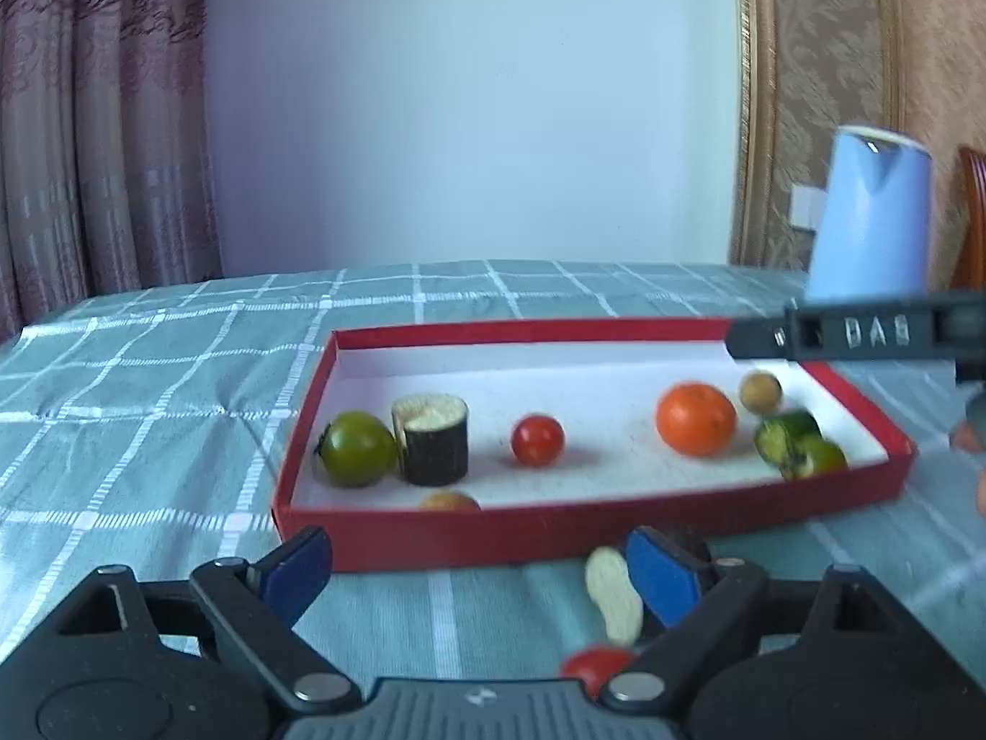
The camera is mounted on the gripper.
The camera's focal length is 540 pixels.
<question>open gripper how much for the green fruit @ (357, 452)?</question>
<answer>3.5 centimeters</answer>
<question>Which is nearest the camera out of the green fruit @ (357, 452) and the light blue kettle?</question>
<answer>the green fruit</answer>
<question>The red cherry tomato @ (537, 439) less wide than 6 centimeters? Write 1 for yes and 0 for no.</question>
<answer>1</answer>
